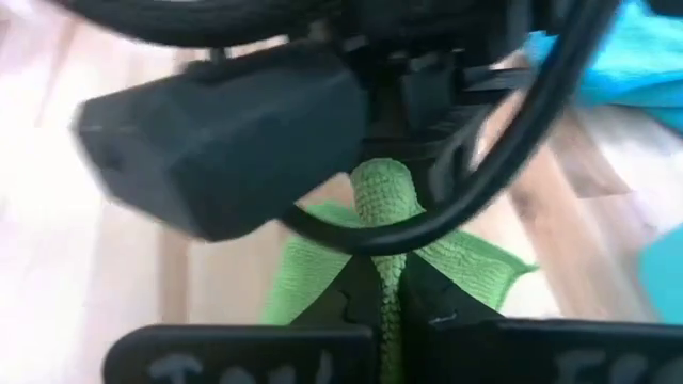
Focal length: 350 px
Q: Range to the point at (462, 240)?
A: 16 centimetres
Q: Range to the point at (433, 201)?
A: 12 centimetres
Q: Range to the point at (385, 196)?
A: 10 centimetres
Q: Range to the point at (394, 291)?
A: 8 centimetres
Q: Range to the point at (338, 158)?
A: 5 centimetres
Q: Range to the point at (153, 236)?
A: 17 centimetres
